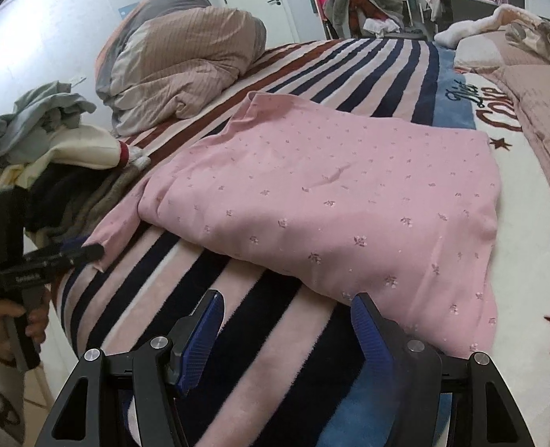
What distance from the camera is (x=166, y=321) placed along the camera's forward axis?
0.168 metres

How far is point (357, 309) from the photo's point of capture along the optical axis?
10.4 cm

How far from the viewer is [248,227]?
160 millimetres

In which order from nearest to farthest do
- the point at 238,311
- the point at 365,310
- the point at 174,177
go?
the point at 365,310 → the point at 238,311 → the point at 174,177

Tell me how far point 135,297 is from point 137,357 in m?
0.158

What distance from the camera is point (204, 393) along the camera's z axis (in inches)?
4.87

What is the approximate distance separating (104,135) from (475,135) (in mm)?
538

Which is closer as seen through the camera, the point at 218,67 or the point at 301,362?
the point at 301,362

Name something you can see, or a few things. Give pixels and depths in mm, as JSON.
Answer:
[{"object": "bunched duvet", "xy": [183, 62], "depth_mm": 547}, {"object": "striped blanket", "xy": [251, 340], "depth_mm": 143}]

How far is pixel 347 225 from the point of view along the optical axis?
0.435 feet

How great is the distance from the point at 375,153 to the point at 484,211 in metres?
0.118

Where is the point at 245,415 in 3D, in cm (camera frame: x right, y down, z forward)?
(-1.8, 11.0, 10.9)

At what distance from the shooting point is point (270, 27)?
2370 millimetres

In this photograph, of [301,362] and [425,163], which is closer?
[301,362]

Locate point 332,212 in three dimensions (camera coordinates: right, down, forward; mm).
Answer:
(33, -7, 140)

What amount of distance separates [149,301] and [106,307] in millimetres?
67

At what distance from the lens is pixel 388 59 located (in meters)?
0.525

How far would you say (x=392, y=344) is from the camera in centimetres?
7.0
